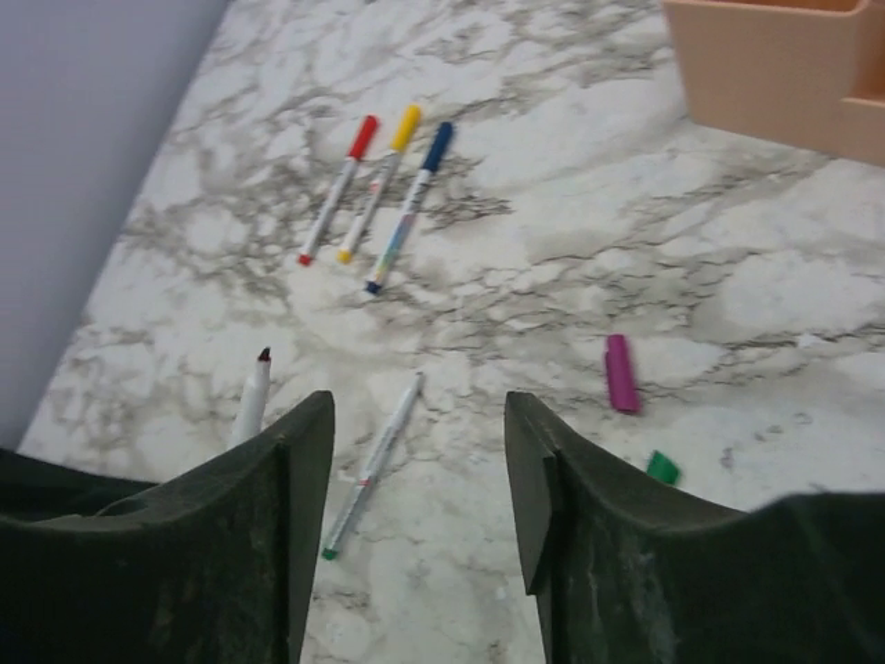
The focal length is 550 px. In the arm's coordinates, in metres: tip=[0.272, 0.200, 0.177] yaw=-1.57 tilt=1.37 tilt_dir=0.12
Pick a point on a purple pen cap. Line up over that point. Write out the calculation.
Purple pen cap: at (618, 372)
Going straight down, the gripper lands at: (594, 490)
Offset right in the picture ~ 0.024 m
Offset up in the picture ~ 0.055 m
Picture right, in the arm's axes = (cos(yaw), sin(yaw)) = (cos(-1.57), sin(-1.57)) = (0.001, -1.000)
Picture up, in the arm's axes = (-sin(yaw), cos(yaw)) = (1.000, 0.001)
Move = offset right * picture right + offset up * picture up = 0.024 * (0.001, -1.000) + 0.055 * (1.000, 0.001) = (0.055, -0.024) m
Target = tip + move = (0.272, 0.200) + (0.055, -0.024) = (0.327, 0.176) m
Length of the move = sqrt(0.055**2 + (-0.024)**2) = 0.060 m
Already lined up (within 0.02 m)? 0.060 >= 0.02, so no
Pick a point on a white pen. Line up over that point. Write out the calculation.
White pen: at (349, 515)
Going straight down, the gripper lands at: (594, 490)
Offset right in the picture ~ -0.155 m
Offset up in the picture ~ 0.000 m
Picture right, in the arm's axes = (cos(yaw), sin(yaw)) = (cos(-1.57), sin(-1.57)) = (0.001, -1.000)
Picture up, in the arm's axes = (-sin(yaw), cos(yaw)) = (1.000, 0.001)
Move = offset right * picture right + offset up * picture up = -0.155 * (0.001, -1.000) + 0.000 * (1.000, 0.001) = (0.000, 0.155) m
Target = tip + move = (0.272, 0.200) + (0.000, 0.155) = (0.272, 0.355) m
Length of the move = sqrt(0.000**2 + 0.155**2) = 0.155 m
Already lined up (within 0.02 m)? 0.155 >= 0.02, so no
